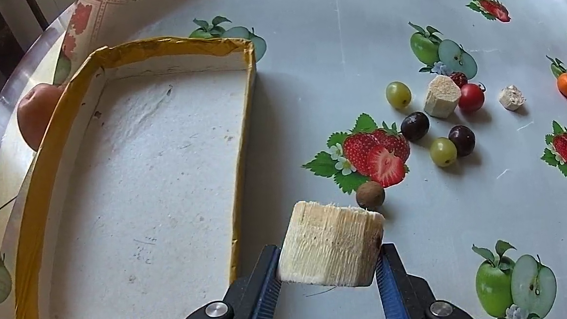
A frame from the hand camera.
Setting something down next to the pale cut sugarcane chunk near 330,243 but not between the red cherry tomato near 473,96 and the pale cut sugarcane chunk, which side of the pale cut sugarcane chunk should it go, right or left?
left
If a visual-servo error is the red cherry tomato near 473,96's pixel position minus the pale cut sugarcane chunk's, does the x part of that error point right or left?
right
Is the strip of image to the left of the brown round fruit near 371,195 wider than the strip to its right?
yes
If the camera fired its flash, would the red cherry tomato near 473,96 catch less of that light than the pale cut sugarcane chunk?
yes
